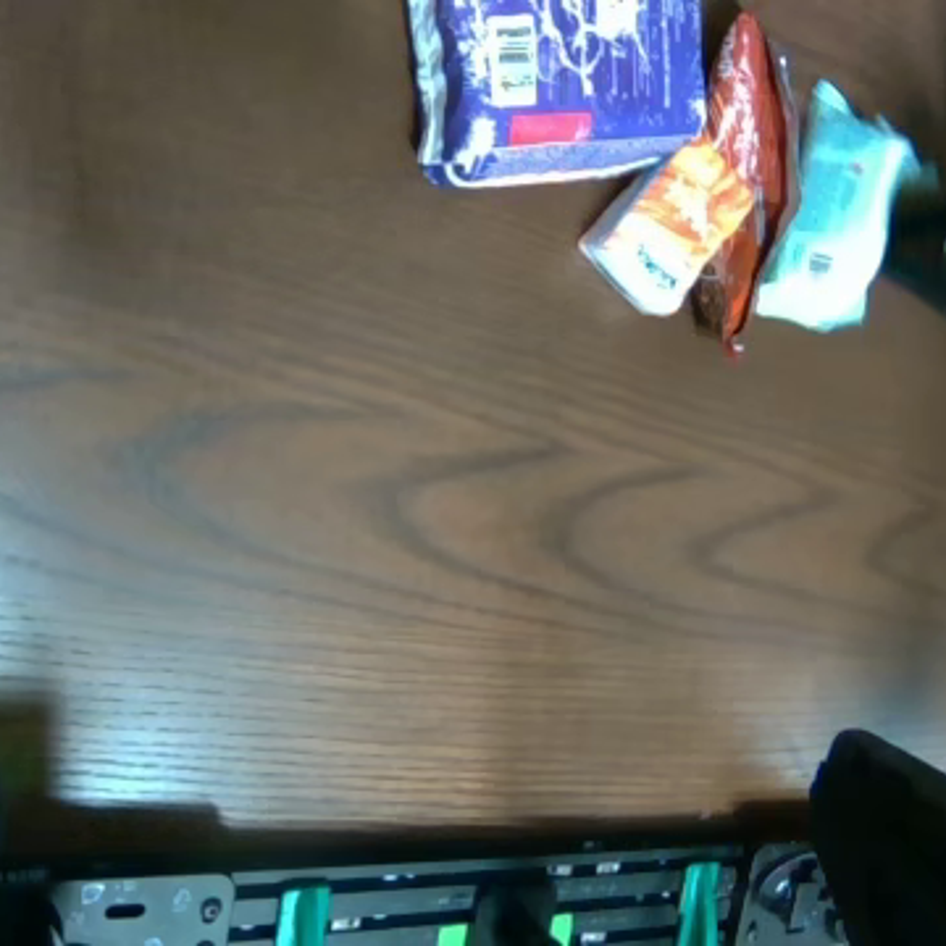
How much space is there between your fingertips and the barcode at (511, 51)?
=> Close to 0.319 m.
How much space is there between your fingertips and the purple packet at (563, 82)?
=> Close to 0.325 m.
